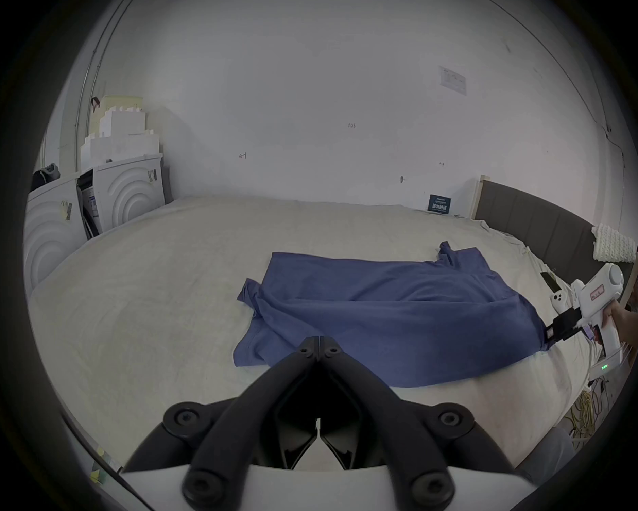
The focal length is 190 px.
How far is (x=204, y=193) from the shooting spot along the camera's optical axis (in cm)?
112.5

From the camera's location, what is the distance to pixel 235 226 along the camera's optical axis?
0.61m

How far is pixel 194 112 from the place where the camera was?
0.86 m

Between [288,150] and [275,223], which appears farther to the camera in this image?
[288,150]

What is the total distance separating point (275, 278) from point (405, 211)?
873 millimetres

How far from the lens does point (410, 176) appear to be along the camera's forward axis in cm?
104.3

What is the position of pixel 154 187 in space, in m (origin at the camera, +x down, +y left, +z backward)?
(-0.435, 1.057, -0.888)

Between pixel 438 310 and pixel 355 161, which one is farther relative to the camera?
pixel 355 161

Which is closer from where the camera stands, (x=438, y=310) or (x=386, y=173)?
(x=438, y=310)

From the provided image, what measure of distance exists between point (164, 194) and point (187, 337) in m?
1.30

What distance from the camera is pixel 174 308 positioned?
267 millimetres

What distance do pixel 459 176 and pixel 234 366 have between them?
1.49 metres

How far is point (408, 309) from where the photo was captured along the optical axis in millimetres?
311

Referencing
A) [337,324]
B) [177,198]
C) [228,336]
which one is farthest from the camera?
[177,198]

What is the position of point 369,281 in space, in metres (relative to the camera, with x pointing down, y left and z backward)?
(0.053, -0.102, -0.379)

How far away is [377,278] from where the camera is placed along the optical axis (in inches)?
15.21

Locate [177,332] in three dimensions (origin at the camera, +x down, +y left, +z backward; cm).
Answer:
(11.7, 21.4, -22.6)

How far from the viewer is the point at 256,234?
0.56 m

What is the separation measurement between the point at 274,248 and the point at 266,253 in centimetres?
3.0

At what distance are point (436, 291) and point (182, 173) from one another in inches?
60.76

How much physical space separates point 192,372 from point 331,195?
1.10 meters

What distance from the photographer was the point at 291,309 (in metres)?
0.28

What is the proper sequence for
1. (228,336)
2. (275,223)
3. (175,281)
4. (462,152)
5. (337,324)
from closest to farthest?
(228,336) → (337,324) → (175,281) → (275,223) → (462,152)
